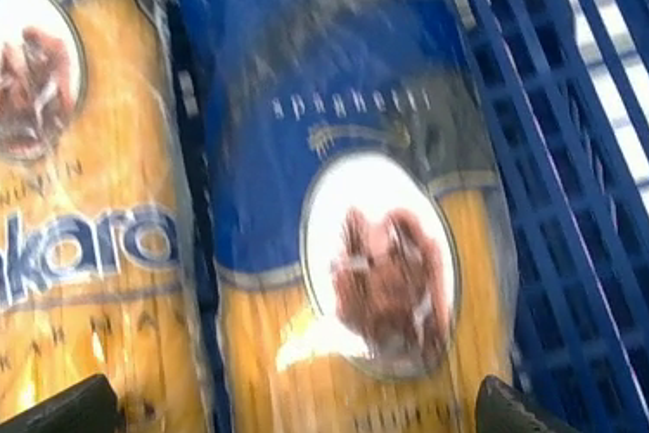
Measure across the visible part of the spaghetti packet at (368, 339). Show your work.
Physical size ~ 6.9 cm
Opposite edges: (223, 357), (511, 322)
Apparent size = sqrt((511 - 223)**2 + (357 - 322)**2) = 290 px
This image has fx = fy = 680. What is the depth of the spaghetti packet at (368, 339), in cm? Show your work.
Depth = focal length * physical size / apparent size = 680 * 6.9 / 290 = 16.2 cm
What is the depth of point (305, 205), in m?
0.164
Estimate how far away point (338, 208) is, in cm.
16.3
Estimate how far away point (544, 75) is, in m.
0.206
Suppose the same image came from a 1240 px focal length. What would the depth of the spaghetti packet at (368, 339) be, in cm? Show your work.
Depth = focal length * physical size / apparent size = 1240 * 6.9 / 290 = 29.5 cm
